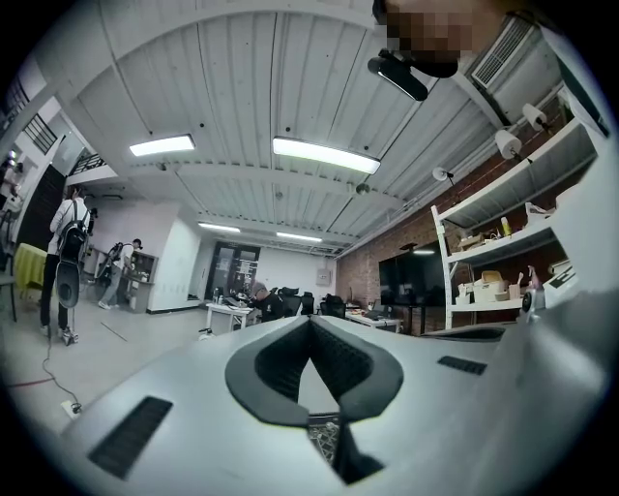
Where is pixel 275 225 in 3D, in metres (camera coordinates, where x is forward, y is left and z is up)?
(3.998, 0.926, 0.602)

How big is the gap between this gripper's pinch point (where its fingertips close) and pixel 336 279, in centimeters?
521.8

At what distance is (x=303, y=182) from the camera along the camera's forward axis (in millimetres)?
2145

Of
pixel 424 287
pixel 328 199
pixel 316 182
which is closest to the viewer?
pixel 424 287

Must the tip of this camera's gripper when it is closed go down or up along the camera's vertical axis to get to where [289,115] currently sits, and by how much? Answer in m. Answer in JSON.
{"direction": "up", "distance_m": 1.525}

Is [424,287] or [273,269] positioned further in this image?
[273,269]

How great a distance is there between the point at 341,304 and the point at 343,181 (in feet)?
7.340

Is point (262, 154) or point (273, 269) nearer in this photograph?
point (262, 154)

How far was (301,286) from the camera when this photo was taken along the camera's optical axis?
4.679 m

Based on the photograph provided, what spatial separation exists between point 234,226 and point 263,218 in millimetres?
903

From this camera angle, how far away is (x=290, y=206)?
3160 mm

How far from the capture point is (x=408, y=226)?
2.290 m

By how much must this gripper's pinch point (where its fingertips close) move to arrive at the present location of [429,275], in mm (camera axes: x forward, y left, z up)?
(1222, -1344, -268)

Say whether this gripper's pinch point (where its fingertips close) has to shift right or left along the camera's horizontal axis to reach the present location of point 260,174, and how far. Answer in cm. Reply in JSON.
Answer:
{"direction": "left", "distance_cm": 74.1}

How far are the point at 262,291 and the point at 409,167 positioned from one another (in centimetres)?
282.4

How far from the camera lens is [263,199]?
2.943 metres

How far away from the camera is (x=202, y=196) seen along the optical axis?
9.412ft

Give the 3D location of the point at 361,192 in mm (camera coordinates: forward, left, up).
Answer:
(1844, -717, 738)

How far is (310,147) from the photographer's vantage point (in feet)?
4.324

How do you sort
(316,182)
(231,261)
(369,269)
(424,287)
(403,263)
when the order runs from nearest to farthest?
1. (424,287)
2. (403,263)
3. (316,182)
4. (369,269)
5. (231,261)

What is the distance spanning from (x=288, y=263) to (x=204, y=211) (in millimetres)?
3050

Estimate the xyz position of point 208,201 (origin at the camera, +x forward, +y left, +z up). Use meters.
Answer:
(3.096, 2.450, 1.099)

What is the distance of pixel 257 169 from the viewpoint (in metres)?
2.069

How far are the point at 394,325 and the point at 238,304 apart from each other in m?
2.579

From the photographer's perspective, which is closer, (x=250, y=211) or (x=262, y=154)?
(x=262, y=154)

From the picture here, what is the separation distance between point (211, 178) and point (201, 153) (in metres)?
0.622

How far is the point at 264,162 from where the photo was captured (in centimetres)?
199.5
